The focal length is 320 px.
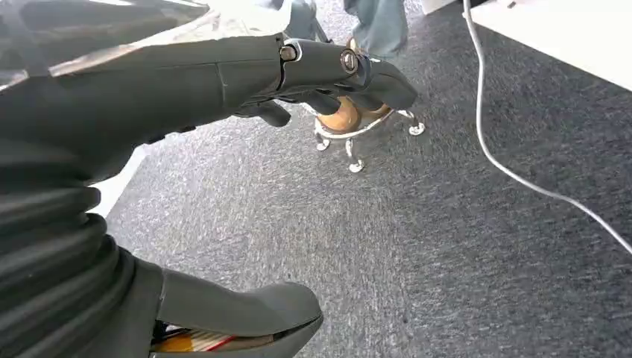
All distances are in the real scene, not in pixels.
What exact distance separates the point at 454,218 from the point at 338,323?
1.080 feet

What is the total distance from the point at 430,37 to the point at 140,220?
4.455 feet

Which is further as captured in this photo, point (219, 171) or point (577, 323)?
point (219, 171)

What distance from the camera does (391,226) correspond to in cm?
74.5

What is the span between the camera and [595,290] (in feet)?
1.640

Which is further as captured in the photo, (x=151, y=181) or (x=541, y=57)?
(x=151, y=181)

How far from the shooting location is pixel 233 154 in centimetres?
129.4

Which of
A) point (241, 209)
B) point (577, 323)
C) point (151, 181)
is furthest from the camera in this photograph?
point (151, 181)

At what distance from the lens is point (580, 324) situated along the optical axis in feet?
1.577

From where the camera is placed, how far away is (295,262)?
31.46 inches

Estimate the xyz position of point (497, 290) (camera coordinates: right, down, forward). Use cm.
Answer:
(31.2, 19.4, 56.0)

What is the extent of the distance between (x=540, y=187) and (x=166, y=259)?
3.474ft

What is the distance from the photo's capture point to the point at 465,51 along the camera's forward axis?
107.1 centimetres

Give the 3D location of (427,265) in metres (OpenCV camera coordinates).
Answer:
(0.216, 0.172, 0.648)

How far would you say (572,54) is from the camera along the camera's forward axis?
2.787ft

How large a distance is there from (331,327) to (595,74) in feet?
2.850

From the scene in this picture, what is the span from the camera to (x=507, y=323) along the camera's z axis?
0.522m

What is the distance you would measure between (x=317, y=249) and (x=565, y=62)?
32.39 inches

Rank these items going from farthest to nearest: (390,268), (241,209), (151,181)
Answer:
(151,181) → (241,209) → (390,268)

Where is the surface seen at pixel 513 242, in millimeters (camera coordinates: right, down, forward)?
(365, 118, 602)

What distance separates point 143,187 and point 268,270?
3.165 feet

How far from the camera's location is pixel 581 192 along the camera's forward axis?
1.984 feet

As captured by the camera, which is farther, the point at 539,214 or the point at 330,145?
the point at 330,145
